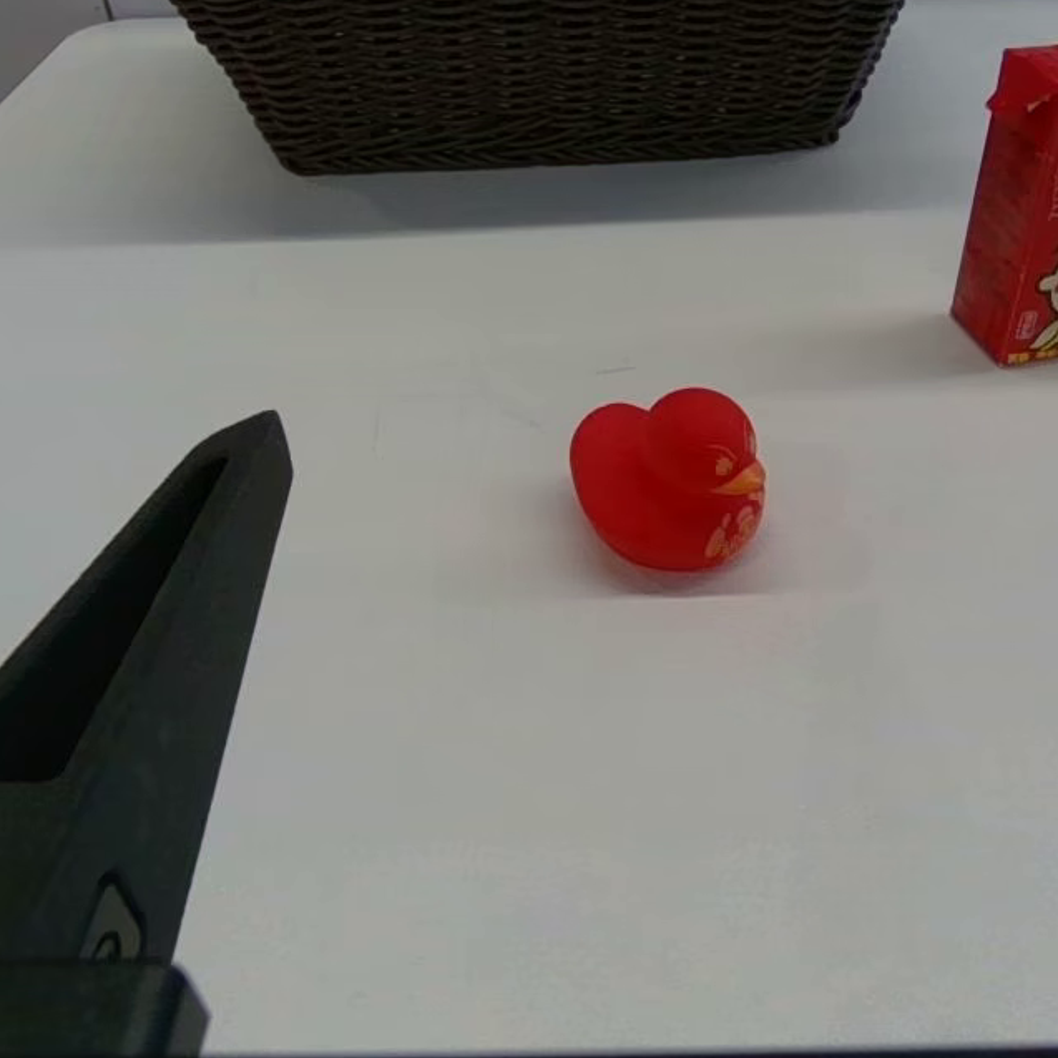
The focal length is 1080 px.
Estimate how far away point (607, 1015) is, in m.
0.183
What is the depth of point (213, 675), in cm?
9.3
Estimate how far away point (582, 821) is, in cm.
21.1
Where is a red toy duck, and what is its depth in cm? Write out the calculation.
Location: (670, 479)
Opposite edges: (580, 504), (762, 466)
Size in pixels = √((762 - 580)² + (504 - 466)²) = 186 px
Physical size ≈ 4.4 cm
Distance = focal length · physical size / size in pixels = 1080 · 4.4 / 186 = 25.5 cm
